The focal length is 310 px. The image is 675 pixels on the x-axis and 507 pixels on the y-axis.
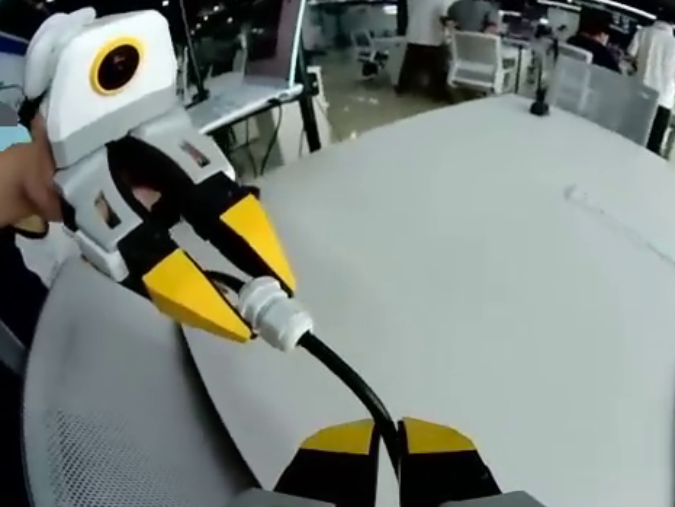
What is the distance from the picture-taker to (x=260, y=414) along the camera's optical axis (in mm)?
244

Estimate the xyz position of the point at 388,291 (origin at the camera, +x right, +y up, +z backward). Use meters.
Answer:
(0.054, -0.040, -0.324)

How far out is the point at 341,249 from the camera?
15.20 inches

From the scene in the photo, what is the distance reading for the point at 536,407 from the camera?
19.6 cm

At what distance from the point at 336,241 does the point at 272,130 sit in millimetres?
1782

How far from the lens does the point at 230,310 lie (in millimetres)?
118

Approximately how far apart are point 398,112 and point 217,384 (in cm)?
313.3

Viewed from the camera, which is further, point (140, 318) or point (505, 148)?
point (505, 148)

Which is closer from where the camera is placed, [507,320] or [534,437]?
[534,437]

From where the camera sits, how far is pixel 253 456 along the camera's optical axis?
214 millimetres

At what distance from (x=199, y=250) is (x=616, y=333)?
22.04 inches

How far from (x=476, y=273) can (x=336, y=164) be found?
35.3 centimetres

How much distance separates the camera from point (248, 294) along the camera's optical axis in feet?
0.391

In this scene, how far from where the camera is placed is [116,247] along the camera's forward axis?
109mm

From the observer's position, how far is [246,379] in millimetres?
272

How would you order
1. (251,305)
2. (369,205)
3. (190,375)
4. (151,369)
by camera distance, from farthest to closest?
(369,205)
(190,375)
(151,369)
(251,305)

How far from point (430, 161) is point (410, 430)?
518 mm

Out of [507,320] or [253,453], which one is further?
[507,320]

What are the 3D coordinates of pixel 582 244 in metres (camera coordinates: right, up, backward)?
(0.329, 0.017, -0.320)

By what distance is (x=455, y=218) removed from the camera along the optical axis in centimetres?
39.7

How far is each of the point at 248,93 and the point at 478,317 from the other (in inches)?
23.87

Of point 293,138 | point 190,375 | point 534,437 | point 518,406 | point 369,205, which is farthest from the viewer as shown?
point 293,138

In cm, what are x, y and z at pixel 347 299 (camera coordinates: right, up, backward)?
(1.1, -4.9, -32.4)
